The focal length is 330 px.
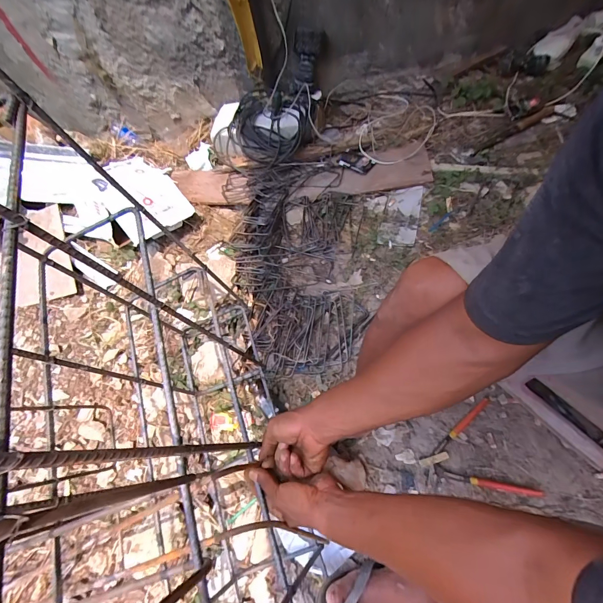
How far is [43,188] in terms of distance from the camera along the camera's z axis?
104.0 centimetres

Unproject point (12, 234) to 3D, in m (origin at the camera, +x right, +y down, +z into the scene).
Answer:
(-0.231, -0.054, 0.264)

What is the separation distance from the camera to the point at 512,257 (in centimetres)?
27.5

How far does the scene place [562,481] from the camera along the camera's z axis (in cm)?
64.8

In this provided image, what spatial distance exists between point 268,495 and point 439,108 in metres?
1.283

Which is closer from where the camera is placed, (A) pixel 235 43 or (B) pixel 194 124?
(A) pixel 235 43

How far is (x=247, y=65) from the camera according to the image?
1.136 m

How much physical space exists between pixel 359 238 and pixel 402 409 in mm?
675

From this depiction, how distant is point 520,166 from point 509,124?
168 mm

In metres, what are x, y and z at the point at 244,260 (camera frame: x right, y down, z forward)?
(-0.164, -0.117, 0.951)

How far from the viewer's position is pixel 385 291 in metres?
0.908

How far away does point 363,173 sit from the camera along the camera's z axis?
1082 mm

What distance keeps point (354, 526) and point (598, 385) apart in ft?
1.276

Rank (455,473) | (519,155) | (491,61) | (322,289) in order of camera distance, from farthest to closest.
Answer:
1. (491,61)
2. (519,155)
3. (322,289)
4. (455,473)

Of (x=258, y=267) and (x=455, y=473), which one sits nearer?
(x=455, y=473)

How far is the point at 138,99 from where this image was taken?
3.877 ft

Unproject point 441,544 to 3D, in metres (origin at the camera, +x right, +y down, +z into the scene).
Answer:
(0.127, 0.219, 0.299)

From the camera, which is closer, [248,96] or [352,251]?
[352,251]

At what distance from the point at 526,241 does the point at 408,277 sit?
0.506 feet

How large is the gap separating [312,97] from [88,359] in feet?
3.434

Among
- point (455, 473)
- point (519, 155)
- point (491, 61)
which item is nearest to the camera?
point (455, 473)

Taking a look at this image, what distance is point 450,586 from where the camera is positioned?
11.04 inches

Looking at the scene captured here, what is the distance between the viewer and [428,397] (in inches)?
14.80
